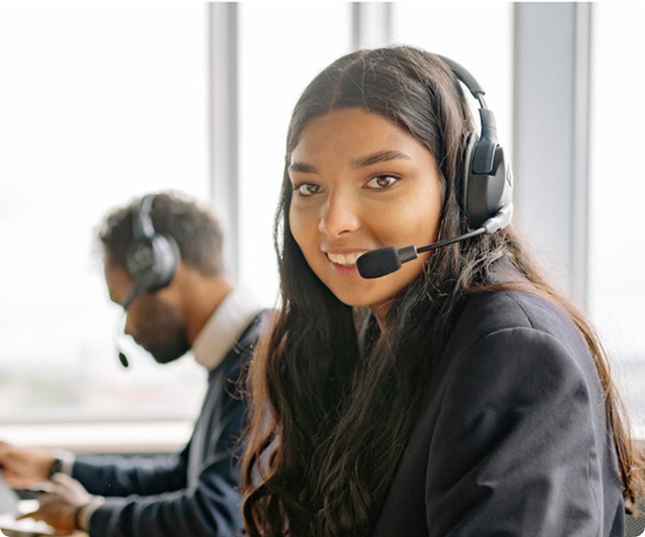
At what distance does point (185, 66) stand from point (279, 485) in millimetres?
1809

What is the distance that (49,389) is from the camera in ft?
8.03

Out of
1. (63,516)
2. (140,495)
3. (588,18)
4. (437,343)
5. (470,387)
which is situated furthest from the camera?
(588,18)

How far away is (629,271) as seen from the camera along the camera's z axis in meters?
2.17

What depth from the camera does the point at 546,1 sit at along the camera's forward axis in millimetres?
2129

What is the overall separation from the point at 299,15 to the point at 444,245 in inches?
69.1

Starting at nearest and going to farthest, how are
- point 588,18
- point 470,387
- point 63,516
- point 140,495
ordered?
point 470,387
point 63,516
point 140,495
point 588,18

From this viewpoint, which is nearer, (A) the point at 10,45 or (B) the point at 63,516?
(B) the point at 63,516

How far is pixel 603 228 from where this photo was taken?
7.27ft

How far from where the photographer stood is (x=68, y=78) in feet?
7.78

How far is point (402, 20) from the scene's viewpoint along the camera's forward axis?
2.32 metres

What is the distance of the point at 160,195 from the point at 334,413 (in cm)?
91

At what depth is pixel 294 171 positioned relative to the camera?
2.90 ft

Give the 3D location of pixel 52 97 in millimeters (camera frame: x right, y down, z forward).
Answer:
(-925, -588, 2369)

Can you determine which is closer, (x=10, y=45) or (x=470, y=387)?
(x=470, y=387)

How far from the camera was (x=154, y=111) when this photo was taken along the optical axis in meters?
2.38

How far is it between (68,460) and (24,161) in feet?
3.82

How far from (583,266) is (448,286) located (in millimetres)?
1577

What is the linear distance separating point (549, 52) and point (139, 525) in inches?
69.3

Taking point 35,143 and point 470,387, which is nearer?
point 470,387

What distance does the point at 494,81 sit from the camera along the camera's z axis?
2.21 meters

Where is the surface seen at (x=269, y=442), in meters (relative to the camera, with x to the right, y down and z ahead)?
(-0.08, 0.27, 1.07)

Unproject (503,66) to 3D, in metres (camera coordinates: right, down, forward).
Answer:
(0.58, -0.64, 2.20)
